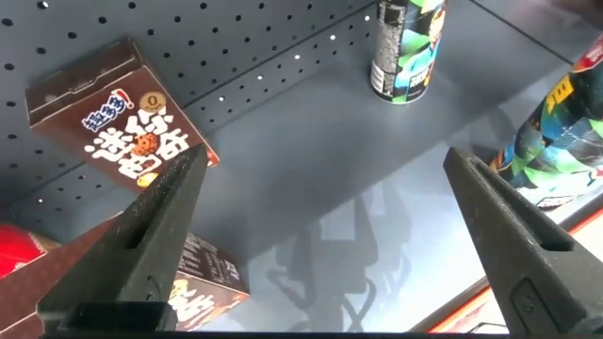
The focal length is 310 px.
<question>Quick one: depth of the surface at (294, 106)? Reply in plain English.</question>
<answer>The camera is separated from the surface at (294, 106) by 360 millimeters.</answer>
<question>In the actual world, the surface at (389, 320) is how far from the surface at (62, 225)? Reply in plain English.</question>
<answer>The distance separating the surface at (389, 320) and the surface at (62, 225) is roughly 350 millimeters.</answer>
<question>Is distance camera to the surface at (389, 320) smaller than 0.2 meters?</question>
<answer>no</answer>
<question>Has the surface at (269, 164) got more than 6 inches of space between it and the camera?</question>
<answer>yes</answer>
